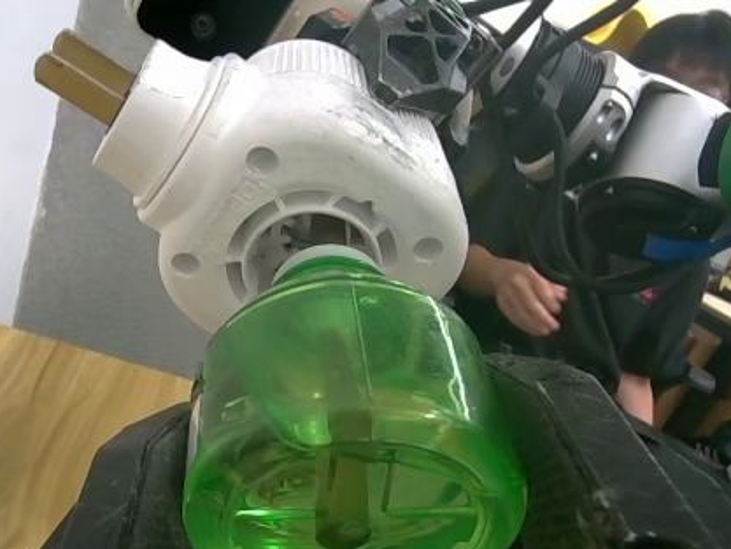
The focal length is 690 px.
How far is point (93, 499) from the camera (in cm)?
7.4
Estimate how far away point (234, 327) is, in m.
0.094
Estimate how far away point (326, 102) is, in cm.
11.9
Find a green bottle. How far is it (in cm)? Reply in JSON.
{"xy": [354, 483], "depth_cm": 7.9}
